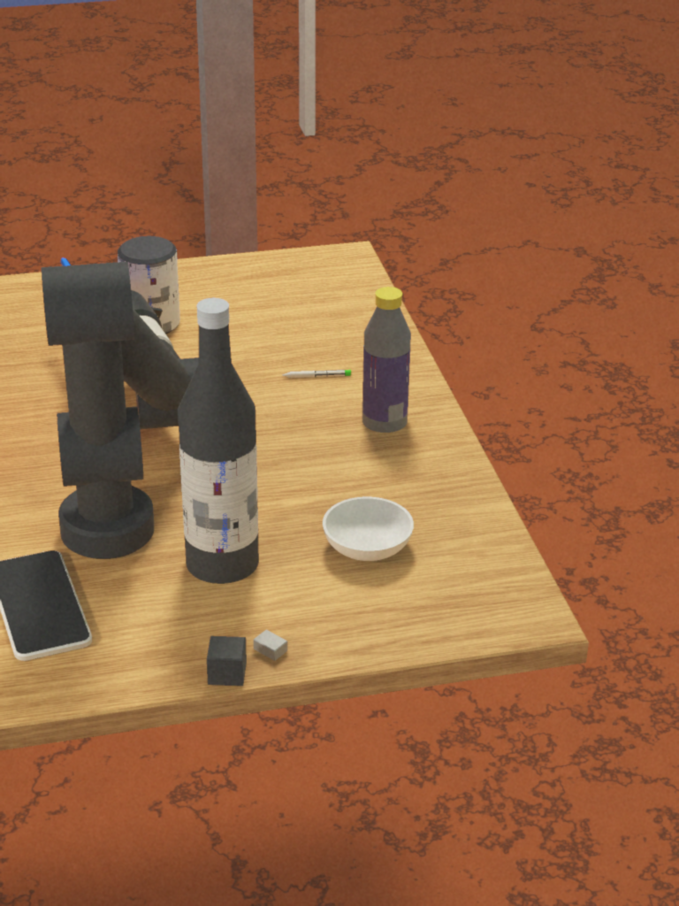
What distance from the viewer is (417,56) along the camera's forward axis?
557.5 centimetres

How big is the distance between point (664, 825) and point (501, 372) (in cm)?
144.0

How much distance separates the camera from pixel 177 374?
1730 millimetres

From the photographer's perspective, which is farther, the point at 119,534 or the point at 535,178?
the point at 535,178

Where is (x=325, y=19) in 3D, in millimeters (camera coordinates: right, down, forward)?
(-50, -1583, 5885)

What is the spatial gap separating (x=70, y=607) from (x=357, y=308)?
27.47 inches

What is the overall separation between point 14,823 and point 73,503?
43.36 inches

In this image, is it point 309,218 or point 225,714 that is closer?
point 225,714

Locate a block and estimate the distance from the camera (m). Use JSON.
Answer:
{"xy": [270, 645], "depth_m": 1.545}

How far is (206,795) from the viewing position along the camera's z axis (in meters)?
2.67

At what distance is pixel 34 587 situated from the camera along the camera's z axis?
162.3cm

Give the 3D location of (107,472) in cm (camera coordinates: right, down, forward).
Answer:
(-23.4, 1.9, 162.7)

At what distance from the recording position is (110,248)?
14.220 feet

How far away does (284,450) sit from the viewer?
1.85 metres

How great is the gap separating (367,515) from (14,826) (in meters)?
1.18

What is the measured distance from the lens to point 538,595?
163.3 cm

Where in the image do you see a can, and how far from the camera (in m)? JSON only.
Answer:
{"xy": [154, 275], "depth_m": 2.010}

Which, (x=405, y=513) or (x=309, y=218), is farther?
(x=309, y=218)

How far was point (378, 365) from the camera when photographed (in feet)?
6.01
